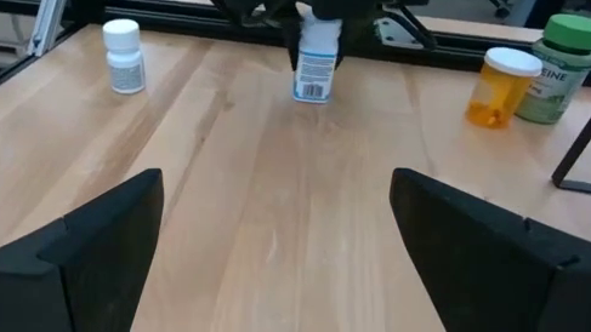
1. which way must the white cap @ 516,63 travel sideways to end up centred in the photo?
left
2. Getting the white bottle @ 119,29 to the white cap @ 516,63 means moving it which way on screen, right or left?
right
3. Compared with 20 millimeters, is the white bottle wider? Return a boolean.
true
